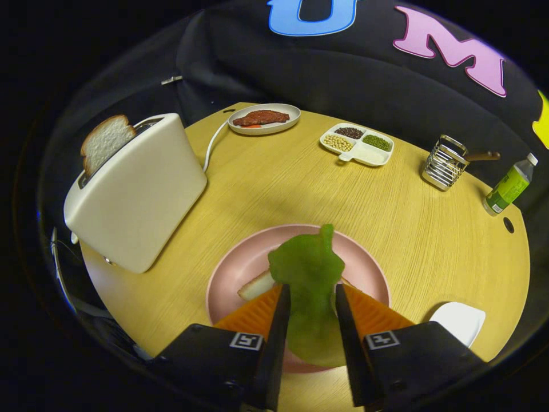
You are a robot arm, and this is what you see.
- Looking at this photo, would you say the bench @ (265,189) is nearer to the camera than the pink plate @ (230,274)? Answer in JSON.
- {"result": false}
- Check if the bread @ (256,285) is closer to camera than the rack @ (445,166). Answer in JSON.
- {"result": true}
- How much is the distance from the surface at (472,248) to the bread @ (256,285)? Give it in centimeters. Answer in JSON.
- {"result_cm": 36}
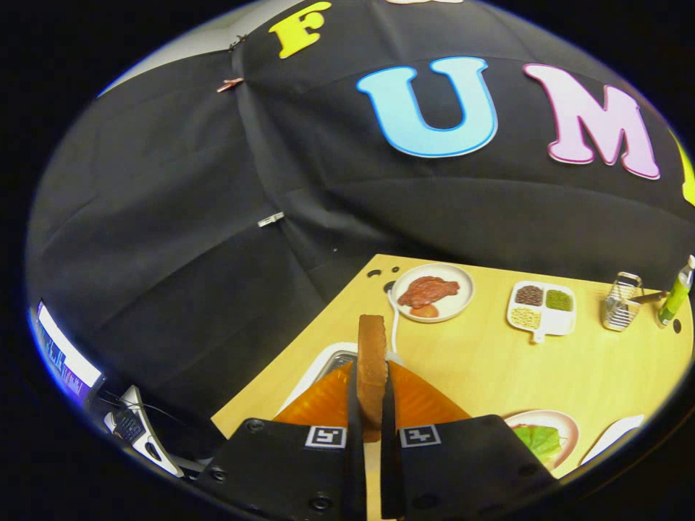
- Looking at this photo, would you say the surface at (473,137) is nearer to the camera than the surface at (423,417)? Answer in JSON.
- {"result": false}
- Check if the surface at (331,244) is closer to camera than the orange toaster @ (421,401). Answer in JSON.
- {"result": false}
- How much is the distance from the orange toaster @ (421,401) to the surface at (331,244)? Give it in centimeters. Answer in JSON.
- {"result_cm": 91}
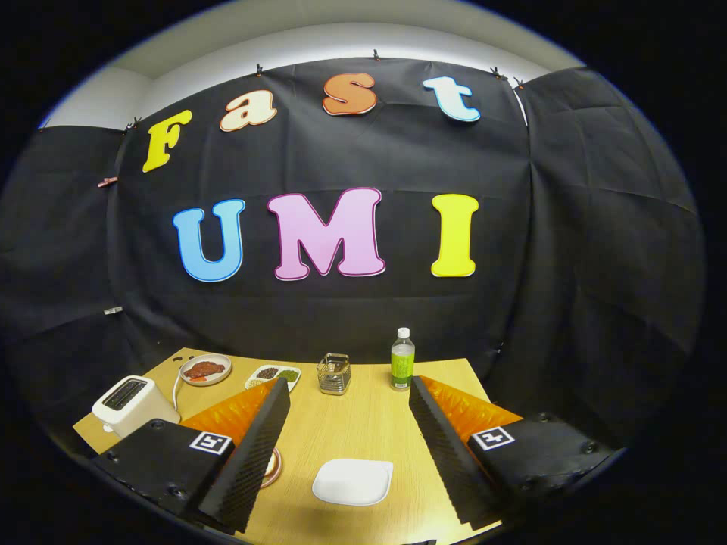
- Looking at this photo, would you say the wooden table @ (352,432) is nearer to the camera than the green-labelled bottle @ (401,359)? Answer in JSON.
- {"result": true}
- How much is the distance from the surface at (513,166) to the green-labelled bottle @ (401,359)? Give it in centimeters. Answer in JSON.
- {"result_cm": 88}
